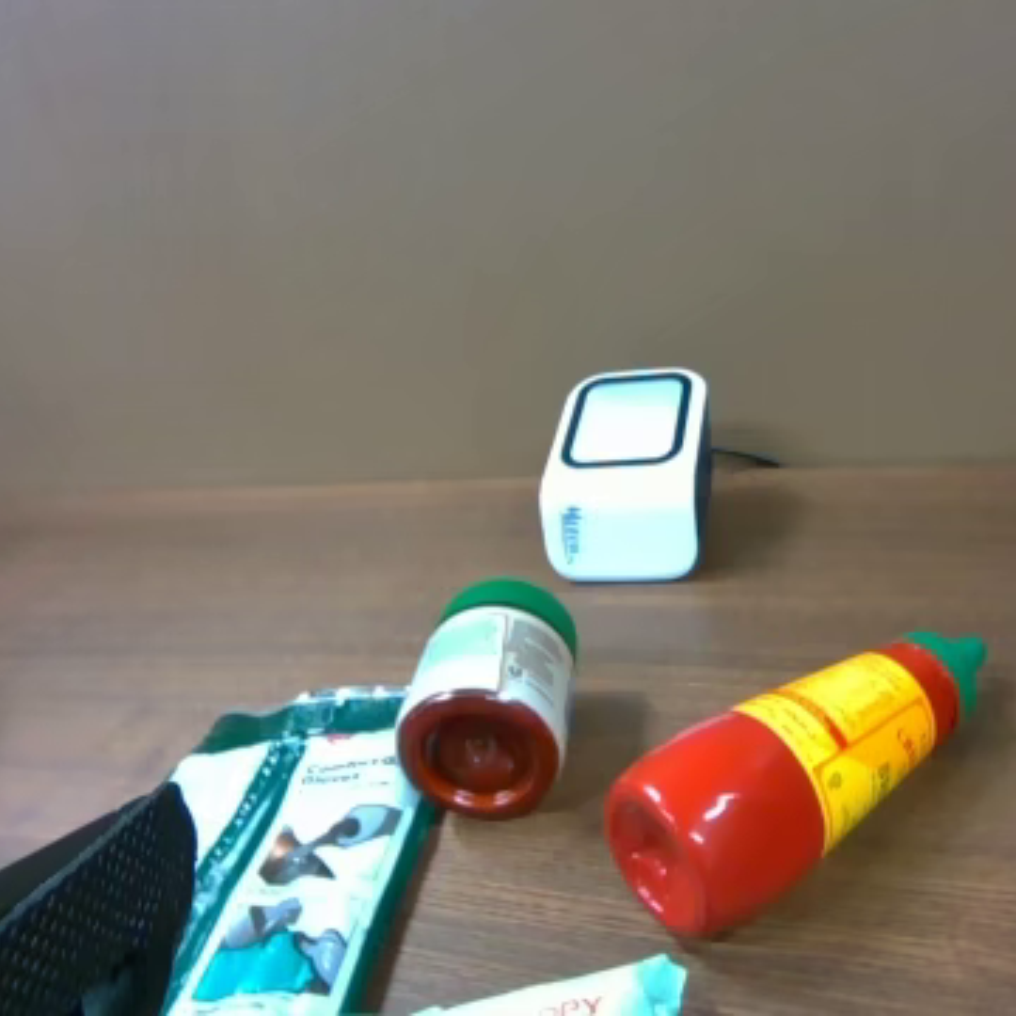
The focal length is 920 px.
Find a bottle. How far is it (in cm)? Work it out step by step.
Position in the image: (735, 805)
Endpoints: (755, 697), (852, 825)
Size in pixels = √((852 - 755)² + (825 - 697)²) = 161 px
Physical size ≈ 5.1 cm
Depth = focal length × physical size / size in pixels = 920 × 5.1 / 161 = 29.1 cm
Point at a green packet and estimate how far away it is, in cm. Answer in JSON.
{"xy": [314, 819], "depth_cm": 35.7}
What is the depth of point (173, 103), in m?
0.62
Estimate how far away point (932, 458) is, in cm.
60.5
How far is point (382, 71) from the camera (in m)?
0.58
